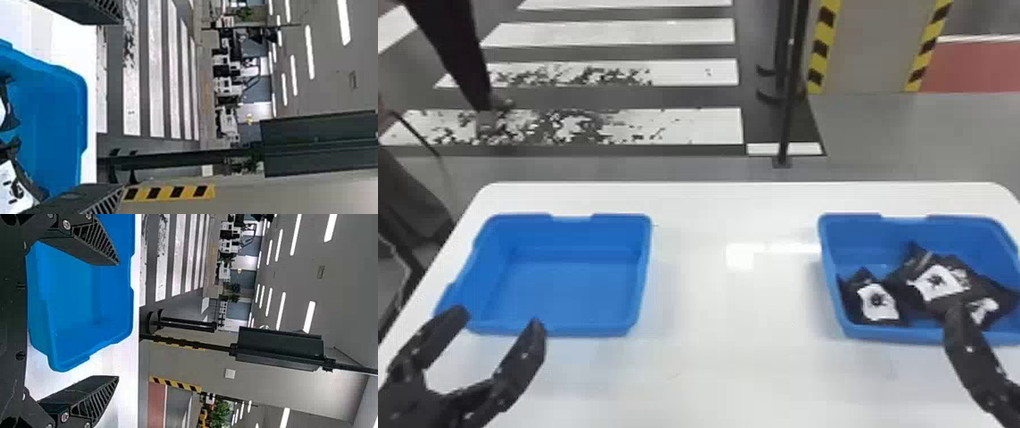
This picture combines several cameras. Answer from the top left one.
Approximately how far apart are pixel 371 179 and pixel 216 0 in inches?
238.25

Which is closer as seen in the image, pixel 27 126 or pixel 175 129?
pixel 27 126

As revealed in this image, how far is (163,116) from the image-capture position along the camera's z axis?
406.9 cm

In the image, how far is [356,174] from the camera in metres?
2.30

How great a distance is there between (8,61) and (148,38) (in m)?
3.35

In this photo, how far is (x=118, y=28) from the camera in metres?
2.78

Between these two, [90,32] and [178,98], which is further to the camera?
[178,98]

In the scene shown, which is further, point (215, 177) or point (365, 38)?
point (365, 38)

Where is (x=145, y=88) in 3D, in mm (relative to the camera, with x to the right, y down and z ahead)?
(-466, -201, 3422)

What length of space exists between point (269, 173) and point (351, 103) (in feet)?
10.44

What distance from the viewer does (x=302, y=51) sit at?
6.25 metres

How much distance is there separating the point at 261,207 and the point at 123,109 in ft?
4.80

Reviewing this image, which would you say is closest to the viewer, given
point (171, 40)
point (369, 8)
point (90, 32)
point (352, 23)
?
point (90, 32)

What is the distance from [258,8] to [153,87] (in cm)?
446.9

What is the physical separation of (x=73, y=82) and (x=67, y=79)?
0.01m

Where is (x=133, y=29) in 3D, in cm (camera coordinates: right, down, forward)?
(-55.4, -78.8, 313.9)

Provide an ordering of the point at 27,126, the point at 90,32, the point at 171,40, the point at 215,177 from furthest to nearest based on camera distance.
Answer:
the point at 171,40 > the point at 215,177 > the point at 90,32 > the point at 27,126

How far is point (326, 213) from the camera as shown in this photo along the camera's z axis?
7.175 ft

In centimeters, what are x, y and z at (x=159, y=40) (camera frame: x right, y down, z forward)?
(-37.8, -88.5, 407.2)

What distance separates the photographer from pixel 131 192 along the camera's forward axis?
99.70 inches

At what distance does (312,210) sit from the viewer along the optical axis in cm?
221.1

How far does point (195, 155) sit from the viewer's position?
1.72 meters

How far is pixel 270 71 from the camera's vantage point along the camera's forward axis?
7.37 m
